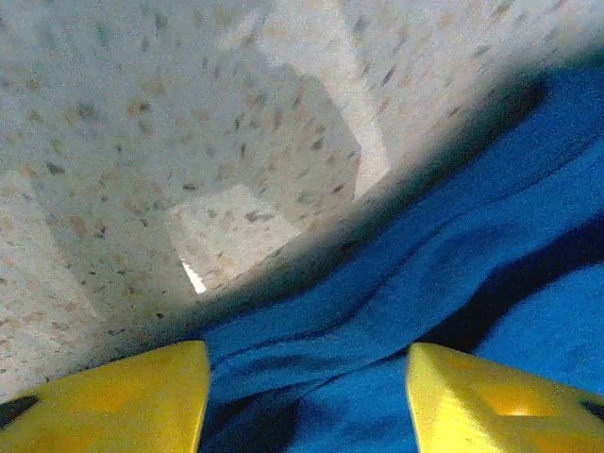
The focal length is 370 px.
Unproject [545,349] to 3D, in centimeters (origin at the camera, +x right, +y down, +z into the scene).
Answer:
(7.9, 4.0, 11.8)

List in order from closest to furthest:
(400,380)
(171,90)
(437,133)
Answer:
(171,90)
(437,133)
(400,380)

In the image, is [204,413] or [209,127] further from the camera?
[204,413]

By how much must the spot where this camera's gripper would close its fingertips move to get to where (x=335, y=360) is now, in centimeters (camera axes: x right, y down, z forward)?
(0.8, 0.3, 0.7)

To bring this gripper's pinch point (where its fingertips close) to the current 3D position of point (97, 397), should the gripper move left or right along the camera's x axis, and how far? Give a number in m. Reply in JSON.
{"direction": "left", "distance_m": 0.041}

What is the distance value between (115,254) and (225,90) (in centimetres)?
4.1

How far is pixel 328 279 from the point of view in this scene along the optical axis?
0.092 meters

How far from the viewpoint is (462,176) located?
8.5cm

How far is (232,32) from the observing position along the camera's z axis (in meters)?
0.058

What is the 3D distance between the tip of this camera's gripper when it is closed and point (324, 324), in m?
0.010

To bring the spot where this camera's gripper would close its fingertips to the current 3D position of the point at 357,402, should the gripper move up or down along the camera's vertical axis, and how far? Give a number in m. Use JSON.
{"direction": "down", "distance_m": 0.023}

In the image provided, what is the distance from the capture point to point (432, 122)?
0.263ft

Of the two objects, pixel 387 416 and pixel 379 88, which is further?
pixel 387 416

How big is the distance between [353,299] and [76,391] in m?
0.063

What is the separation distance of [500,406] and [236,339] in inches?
2.37

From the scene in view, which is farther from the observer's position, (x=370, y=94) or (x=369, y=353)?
(x=369, y=353)

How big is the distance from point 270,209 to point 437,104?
0.139 ft

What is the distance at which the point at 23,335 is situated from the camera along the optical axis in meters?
0.082

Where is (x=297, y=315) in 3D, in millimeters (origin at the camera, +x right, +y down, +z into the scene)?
(-1, 23, 93)

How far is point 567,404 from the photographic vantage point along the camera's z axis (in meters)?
0.062

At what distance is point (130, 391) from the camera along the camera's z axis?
0.228 ft

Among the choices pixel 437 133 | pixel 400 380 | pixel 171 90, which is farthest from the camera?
pixel 400 380

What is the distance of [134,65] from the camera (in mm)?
57

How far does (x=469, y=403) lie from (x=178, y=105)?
0.071 meters

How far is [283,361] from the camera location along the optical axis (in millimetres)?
97

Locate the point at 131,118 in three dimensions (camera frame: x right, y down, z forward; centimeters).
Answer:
(-2.9, -1.8, 6.2)

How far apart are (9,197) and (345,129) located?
63 mm
